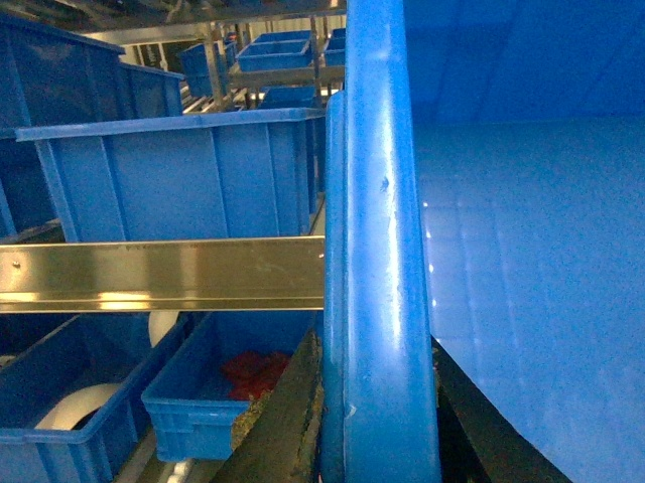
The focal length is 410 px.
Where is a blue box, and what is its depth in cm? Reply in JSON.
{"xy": [209, 175], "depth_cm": 50.5}
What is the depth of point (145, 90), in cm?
99.5
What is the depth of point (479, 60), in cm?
22.8
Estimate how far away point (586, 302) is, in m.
0.239
